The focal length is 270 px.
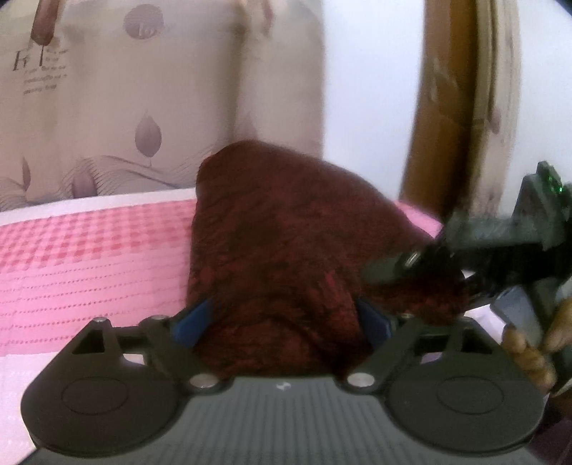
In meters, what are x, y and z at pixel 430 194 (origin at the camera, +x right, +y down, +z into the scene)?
(0.653, -0.196, 1.041)

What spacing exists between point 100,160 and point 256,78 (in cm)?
33.3

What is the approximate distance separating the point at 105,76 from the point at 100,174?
18.7cm

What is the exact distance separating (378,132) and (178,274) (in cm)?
71.4

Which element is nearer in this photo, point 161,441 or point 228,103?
point 161,441

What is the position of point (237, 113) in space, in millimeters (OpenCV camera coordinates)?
(-84, -242, 480)

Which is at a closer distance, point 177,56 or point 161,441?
point 161,441

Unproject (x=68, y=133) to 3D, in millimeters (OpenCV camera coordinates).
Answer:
(-381, -190, 346)

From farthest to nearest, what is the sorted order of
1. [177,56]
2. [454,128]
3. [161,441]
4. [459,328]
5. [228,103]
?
[454,128], [228,103], [177,56], [459,328], [161,441]

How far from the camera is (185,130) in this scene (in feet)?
1.561

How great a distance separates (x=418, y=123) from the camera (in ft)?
2.678

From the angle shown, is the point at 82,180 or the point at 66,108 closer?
the point at 66,108

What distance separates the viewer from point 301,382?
6.0 cm

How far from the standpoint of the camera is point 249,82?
17.74 inches

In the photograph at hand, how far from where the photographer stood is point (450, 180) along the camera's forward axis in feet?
3.552

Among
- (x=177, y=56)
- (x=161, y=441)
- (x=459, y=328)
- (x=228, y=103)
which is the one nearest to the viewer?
(x=161, y=441)

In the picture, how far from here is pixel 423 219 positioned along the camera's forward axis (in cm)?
52.0

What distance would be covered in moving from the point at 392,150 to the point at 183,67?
677mm

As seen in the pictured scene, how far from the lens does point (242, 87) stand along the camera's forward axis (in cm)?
45.1

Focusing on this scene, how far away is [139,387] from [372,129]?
81.9cm

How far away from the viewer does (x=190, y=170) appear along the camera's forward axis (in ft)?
1.699

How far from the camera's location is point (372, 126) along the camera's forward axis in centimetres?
71.4

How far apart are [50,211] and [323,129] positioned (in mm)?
620
